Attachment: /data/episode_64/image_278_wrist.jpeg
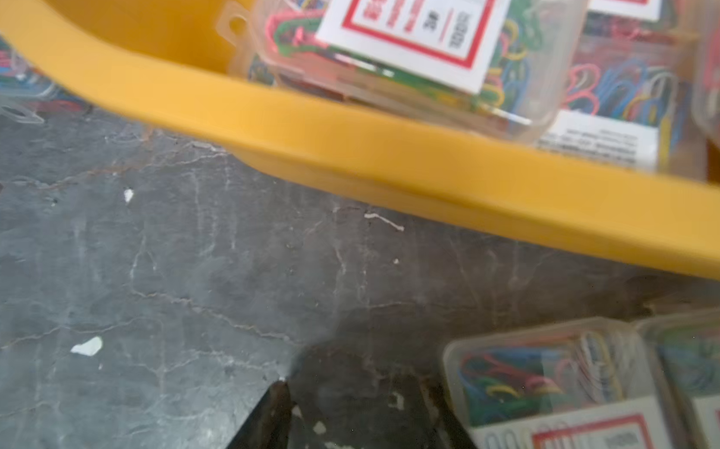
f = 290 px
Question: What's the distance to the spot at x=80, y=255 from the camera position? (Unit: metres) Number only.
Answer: 0.108

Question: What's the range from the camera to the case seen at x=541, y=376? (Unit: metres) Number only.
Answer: 0.078

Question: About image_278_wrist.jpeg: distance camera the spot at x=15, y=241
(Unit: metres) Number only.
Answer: 0.110

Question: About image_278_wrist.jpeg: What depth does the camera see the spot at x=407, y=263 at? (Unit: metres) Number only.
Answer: 0.106

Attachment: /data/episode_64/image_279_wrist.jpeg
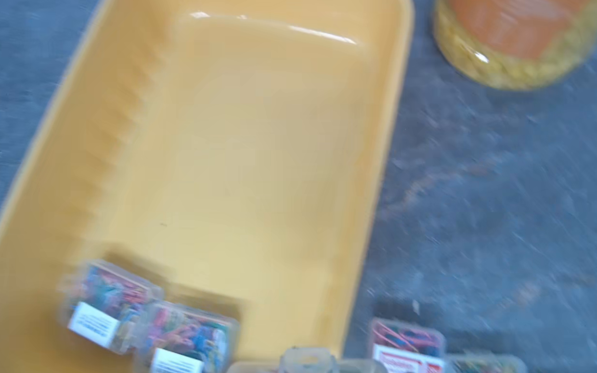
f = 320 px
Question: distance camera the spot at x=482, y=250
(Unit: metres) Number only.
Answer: 0.255

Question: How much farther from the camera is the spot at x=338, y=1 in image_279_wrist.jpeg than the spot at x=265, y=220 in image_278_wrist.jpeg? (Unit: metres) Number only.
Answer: 0.180

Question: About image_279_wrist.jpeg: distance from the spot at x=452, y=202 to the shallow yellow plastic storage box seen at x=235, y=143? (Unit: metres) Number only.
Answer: 0.197

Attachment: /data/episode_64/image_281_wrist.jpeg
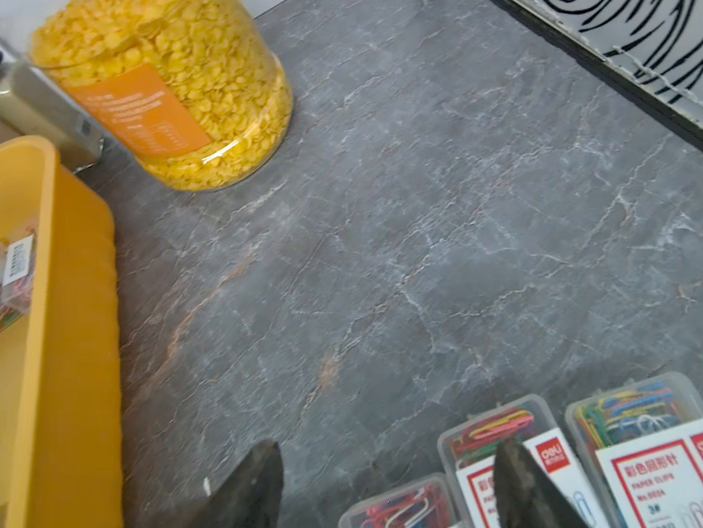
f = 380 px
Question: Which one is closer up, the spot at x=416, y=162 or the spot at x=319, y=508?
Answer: spot at x=319, y=508

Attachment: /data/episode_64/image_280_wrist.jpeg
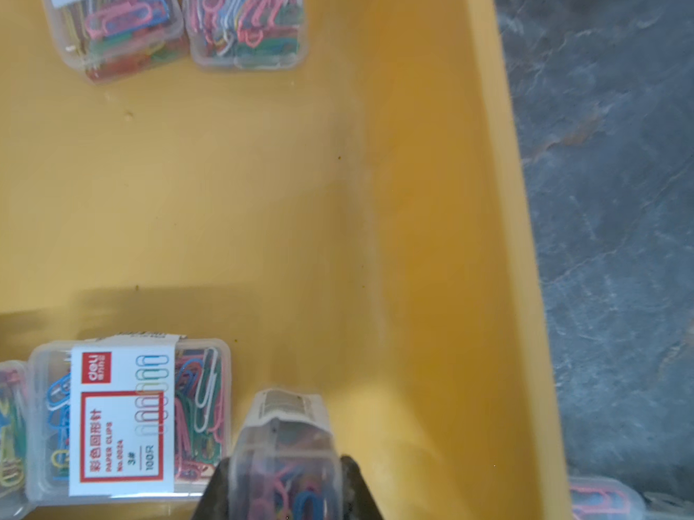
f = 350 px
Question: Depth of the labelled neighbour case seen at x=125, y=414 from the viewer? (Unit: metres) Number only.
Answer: 0.109

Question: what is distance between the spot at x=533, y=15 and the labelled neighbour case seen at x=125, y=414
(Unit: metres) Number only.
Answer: 0.250

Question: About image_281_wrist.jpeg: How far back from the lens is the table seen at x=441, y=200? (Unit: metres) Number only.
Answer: 0.244

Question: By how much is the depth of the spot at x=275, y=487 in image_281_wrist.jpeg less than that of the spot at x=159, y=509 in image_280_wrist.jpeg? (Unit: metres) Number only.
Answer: 0.034

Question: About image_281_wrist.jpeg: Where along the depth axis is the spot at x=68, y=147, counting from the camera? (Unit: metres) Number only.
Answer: 0.352

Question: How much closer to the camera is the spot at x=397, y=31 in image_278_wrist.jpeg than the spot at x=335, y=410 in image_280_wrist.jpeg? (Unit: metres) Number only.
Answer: 0.090

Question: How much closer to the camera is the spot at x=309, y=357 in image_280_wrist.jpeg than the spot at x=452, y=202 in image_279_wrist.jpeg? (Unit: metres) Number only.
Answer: 0.118

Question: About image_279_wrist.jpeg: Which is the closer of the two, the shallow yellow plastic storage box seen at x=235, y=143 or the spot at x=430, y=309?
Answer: spot at x=430, y=309

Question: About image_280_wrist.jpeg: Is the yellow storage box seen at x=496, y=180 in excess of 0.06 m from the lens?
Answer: Yes.

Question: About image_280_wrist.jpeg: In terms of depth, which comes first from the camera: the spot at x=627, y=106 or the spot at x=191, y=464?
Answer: spot at x=191, y=464

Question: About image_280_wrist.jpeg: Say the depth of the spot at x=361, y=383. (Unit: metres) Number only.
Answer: 0.155

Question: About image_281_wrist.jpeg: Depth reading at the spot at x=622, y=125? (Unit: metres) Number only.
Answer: 0.224

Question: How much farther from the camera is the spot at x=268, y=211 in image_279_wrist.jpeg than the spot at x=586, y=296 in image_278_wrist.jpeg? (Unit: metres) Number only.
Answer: 0.179

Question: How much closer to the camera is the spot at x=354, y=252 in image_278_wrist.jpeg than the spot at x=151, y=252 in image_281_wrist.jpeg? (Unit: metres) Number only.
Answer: 0.200

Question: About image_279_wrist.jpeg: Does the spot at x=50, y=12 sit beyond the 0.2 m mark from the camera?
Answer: Yes.

